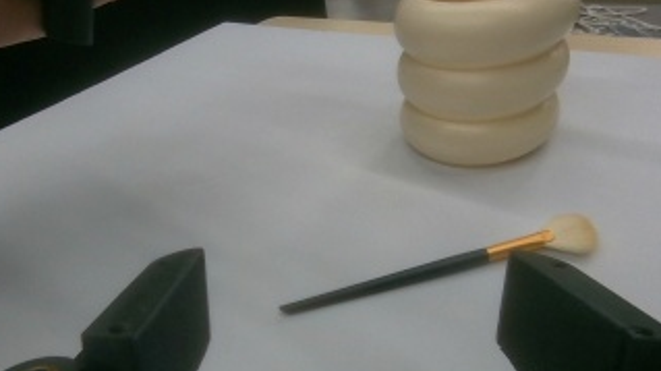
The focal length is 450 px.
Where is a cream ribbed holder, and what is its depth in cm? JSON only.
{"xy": [485, 56], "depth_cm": 24.2}
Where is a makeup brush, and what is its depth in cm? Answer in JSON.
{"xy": [566, 235], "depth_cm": 22.7}
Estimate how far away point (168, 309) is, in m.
0.078
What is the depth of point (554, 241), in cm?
22.7
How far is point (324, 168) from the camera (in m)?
0.328
